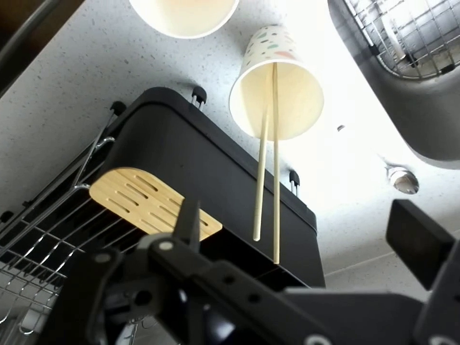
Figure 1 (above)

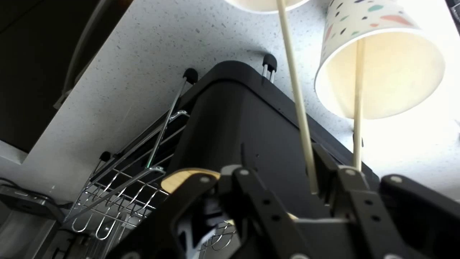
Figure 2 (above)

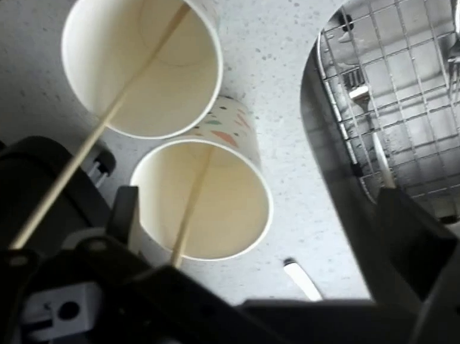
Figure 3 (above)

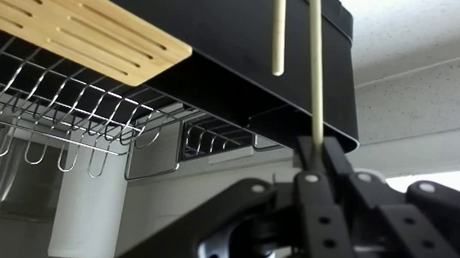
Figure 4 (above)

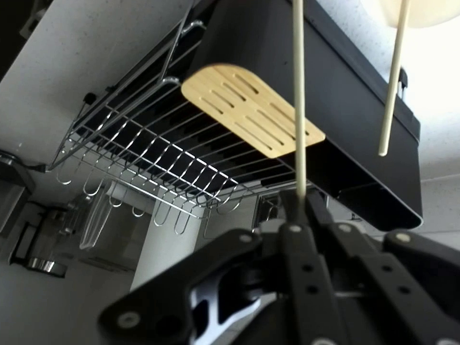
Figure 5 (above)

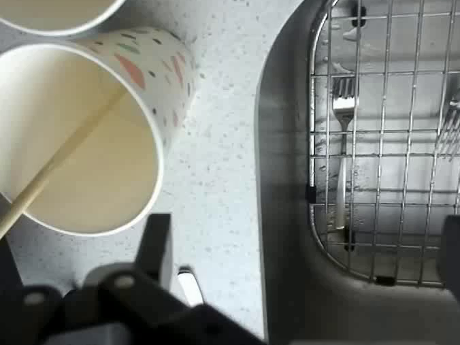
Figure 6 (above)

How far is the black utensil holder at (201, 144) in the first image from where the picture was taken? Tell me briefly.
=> Maybe 36.6 cm.
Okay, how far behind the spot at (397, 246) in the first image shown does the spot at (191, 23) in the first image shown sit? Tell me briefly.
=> Estimated 13.8 cm.
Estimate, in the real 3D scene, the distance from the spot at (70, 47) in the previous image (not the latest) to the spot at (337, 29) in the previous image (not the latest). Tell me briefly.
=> About 40.8 cm.
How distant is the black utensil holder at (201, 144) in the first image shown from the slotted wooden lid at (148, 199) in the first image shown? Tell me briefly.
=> Looks like 9.5 cm.
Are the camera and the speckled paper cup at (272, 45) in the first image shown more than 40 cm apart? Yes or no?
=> No
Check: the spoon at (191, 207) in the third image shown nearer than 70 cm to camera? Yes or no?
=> Yes
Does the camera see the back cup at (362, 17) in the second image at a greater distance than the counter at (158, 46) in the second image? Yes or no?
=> No
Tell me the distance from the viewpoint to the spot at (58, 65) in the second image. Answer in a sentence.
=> It's roughly 86.3 cm from the lens.
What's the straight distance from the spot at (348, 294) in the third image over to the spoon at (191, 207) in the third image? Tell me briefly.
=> About 21.6 cm, straight-line.
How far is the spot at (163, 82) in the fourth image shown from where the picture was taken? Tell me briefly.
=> 25.1 cm or so.
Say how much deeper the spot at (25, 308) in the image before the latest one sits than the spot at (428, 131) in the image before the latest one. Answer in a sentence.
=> My estimate is 76.0 cm.
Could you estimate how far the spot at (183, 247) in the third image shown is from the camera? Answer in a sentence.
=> The camera is 28.3 cm from the spot at (183, 247) in the third image shown.
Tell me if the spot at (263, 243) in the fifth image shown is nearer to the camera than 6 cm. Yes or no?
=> No
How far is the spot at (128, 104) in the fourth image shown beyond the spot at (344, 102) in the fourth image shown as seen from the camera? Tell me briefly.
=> Just about 22.9 cm.
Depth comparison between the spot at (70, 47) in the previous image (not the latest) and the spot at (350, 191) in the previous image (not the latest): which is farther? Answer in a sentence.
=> It would be the spot at (70, 47) in the previous image (not the latest).
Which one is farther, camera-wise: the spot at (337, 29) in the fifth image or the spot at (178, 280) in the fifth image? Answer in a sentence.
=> It would be the spot at (337, 29) in the fifth image.
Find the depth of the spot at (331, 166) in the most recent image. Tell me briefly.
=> Around 56.5 cm.
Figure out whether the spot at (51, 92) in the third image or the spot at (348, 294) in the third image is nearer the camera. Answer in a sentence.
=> The spot at (51, 92) in the third image is nearer the lens.
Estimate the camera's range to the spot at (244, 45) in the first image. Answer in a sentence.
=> It's roughly 39.8 cm from the lens.
